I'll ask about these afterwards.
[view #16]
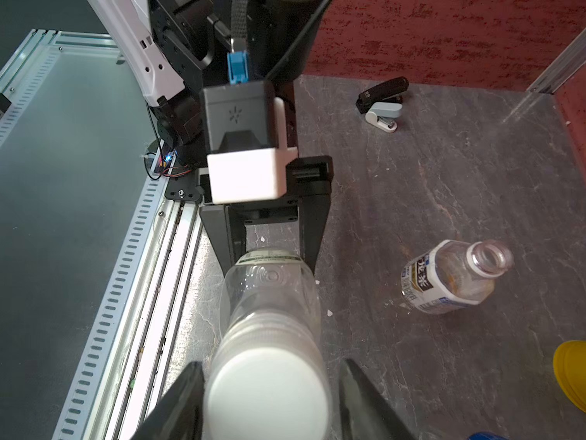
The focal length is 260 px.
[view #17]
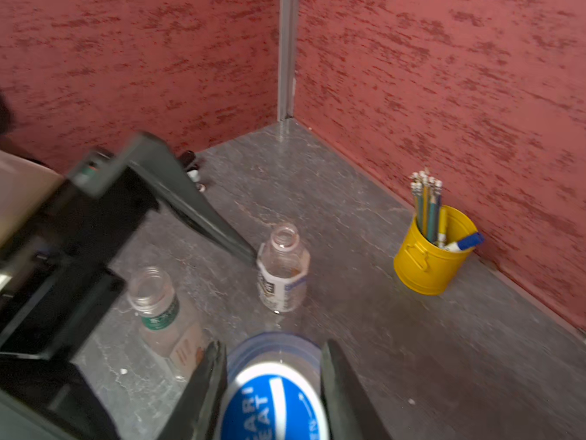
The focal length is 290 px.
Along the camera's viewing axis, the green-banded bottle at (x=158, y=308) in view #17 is twenty-nine centimetres out.
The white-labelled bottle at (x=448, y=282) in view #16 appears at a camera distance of twenty-five centimetres.
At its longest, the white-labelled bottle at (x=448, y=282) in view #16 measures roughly eleven centimetres.
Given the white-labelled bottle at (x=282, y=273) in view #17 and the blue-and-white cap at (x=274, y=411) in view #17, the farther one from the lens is the white-labelled bottle.
